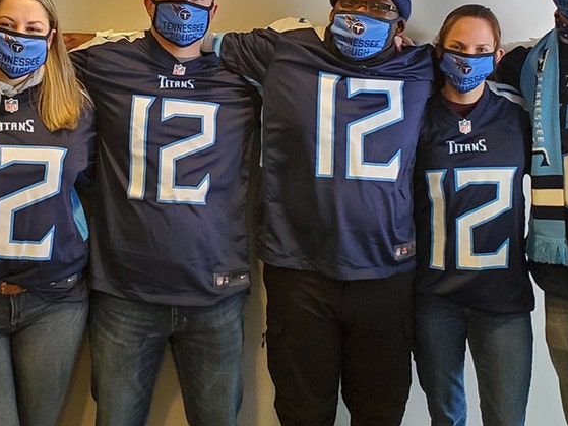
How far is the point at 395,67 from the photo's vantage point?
6.61 feet

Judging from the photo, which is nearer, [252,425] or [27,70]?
[27,70]

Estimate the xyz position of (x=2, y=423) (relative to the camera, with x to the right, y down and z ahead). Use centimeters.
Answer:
(-74, 55, 185)

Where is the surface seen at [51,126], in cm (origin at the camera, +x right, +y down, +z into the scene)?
(-60, -22, 182)

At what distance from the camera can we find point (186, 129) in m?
1.95

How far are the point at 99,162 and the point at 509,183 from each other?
1.13 metres

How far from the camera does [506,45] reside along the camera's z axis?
2283mm

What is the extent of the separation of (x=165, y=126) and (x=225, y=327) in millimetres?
590

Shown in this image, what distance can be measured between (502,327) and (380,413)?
416mm

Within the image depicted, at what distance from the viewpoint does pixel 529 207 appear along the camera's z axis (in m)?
2.35

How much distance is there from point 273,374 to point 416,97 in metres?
0.88

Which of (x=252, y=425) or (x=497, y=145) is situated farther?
(x=252, y=425)

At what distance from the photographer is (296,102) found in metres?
1.98

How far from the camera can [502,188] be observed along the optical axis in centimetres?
200

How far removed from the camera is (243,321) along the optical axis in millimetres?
2272

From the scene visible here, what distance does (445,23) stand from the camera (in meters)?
2.02

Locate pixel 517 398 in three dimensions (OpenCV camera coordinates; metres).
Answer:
(0.66, 0.52, 2.09)

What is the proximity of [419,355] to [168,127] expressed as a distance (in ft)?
3.19

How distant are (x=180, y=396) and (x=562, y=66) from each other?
1.51 meters

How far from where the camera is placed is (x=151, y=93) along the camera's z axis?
1941 millimetres

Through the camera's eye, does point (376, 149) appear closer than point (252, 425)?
Yes
